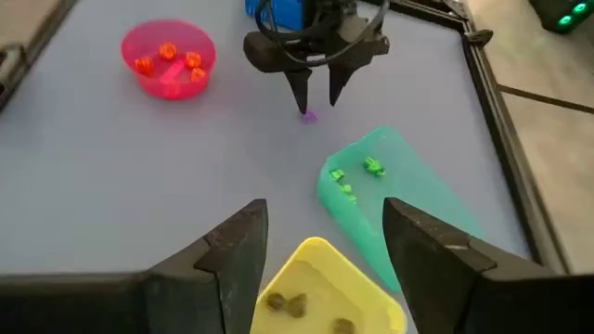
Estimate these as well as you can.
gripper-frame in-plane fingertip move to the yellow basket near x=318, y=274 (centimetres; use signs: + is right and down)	(1.6, 18.9)
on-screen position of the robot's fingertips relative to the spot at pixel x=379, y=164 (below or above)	below
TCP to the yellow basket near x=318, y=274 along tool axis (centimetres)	19.2
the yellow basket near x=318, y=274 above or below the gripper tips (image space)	below
